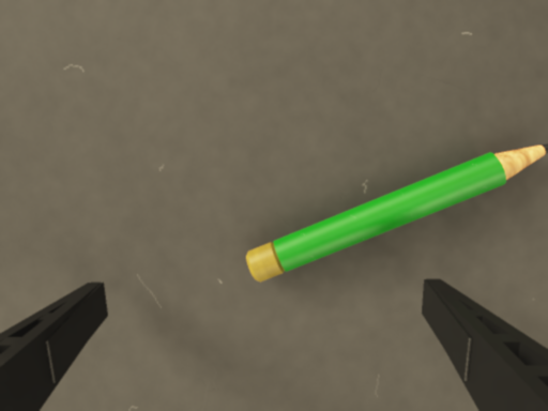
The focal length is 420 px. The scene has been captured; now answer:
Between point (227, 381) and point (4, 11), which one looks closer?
point (4, 11)

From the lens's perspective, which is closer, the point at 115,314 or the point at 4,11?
the point at 4,11

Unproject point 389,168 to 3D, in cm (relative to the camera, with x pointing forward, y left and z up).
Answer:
(12.7, -3.4, 1.1)

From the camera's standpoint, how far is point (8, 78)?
122 millimetres

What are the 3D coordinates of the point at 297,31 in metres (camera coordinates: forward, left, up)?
(0.118, -0.006, 0.049)

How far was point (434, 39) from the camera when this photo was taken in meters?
0.118

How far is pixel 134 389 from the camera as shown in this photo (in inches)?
5.72

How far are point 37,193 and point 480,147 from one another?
0.439ft

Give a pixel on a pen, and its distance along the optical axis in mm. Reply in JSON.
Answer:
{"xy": [390, 211], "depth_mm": 120}

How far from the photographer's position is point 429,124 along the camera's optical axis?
0.124 m

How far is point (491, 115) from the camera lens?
0.123 meters

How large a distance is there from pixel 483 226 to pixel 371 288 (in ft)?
0.128

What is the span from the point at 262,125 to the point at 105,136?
47mm

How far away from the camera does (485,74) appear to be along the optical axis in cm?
12.0

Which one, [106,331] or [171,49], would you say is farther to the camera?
[106,331]

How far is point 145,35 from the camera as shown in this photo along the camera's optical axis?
11.9 cm

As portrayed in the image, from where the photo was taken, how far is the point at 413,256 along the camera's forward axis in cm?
13.3

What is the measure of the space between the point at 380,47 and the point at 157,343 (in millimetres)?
115
